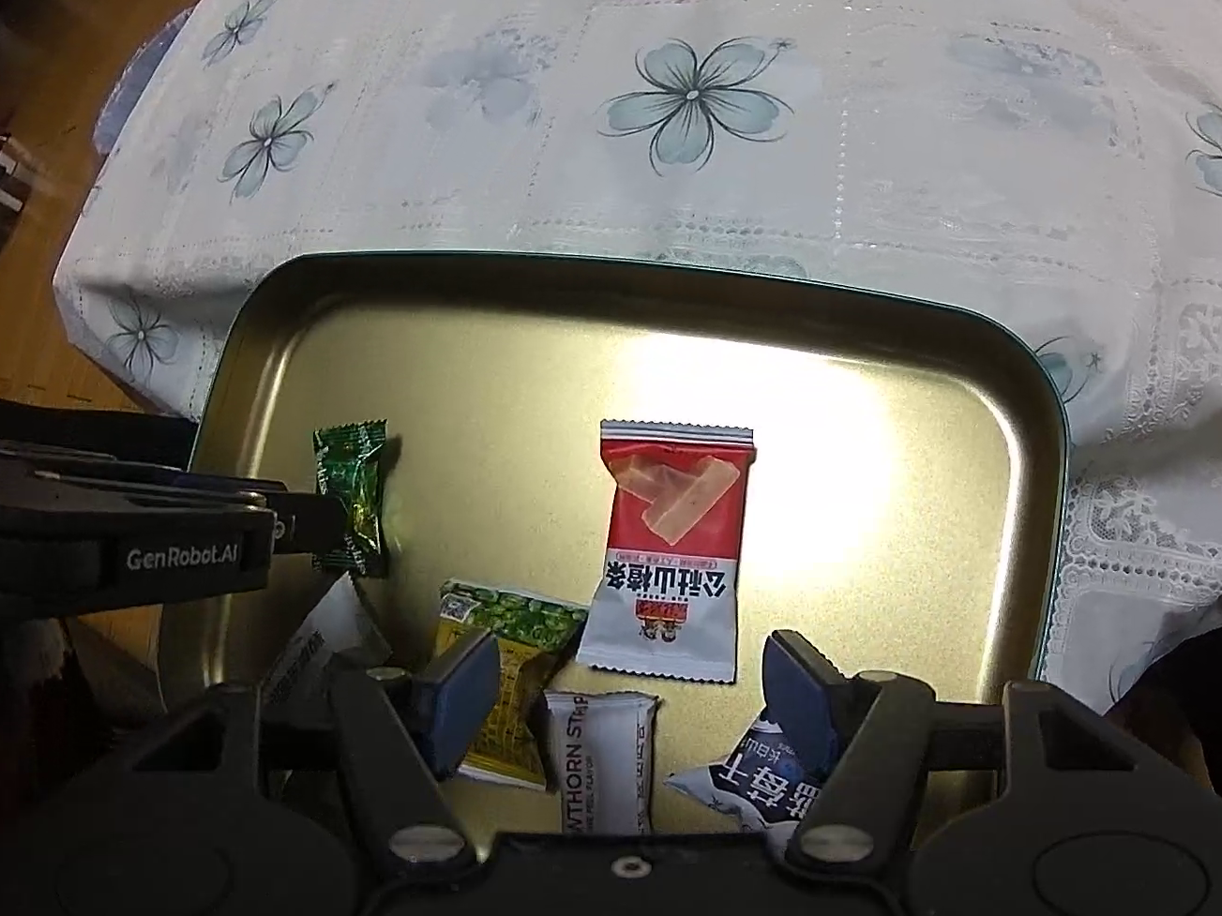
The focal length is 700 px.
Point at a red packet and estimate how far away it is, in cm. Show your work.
Pixel: (667, 595)
Opposite edges: (655, 674), (676, 425)
Apparent size = √((676 − 655)² + (674 − 425)²) = 250 px
Real size ≈ 7.8 cm
Depth = focal length × real size / apparent size = 700 × 7.8 / 250 = 21.8 cm
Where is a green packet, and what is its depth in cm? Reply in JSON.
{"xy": [532, 629], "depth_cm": 21.4}
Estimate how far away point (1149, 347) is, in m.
0.190
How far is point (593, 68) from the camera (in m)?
0.284
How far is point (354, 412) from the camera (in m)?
0.268
